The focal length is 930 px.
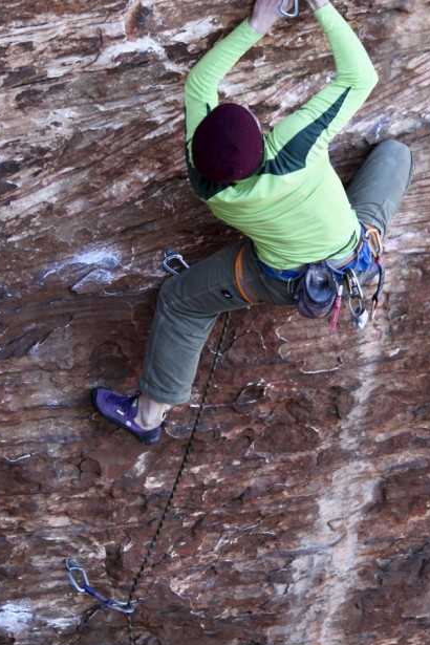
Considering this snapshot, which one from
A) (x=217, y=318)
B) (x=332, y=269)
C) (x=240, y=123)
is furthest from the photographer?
(x=217, y=318)

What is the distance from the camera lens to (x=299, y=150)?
13.6 ft

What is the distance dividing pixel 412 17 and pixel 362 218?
1153 mm

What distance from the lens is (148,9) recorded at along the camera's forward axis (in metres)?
4.78

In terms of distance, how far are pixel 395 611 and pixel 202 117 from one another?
415 centimetres

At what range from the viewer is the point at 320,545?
256 inches

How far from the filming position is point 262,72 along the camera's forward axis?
4974 mm

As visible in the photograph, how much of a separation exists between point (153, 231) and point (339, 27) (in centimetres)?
166

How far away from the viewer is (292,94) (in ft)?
16.6

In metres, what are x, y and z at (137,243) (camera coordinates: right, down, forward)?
(-0.45, -0.46, 5.41)

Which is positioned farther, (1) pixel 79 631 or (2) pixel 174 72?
(1) pixel 79 631

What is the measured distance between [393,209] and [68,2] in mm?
2044

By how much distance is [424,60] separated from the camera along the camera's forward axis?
510 cm

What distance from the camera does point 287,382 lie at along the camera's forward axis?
592 cm

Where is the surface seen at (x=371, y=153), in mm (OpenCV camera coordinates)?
(883, -951, 5191)

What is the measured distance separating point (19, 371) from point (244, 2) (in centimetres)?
255

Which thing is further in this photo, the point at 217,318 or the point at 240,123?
the point at 217,318

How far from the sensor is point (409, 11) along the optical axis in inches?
196

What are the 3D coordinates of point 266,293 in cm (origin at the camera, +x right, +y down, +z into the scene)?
(27, -16, 489)

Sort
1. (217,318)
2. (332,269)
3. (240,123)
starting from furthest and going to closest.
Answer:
(217,318) > (332,269) > (240,123)

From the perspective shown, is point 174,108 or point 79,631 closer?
point 174,108

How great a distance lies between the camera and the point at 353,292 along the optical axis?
15.9 ft

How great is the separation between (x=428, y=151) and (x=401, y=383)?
1.55 meters
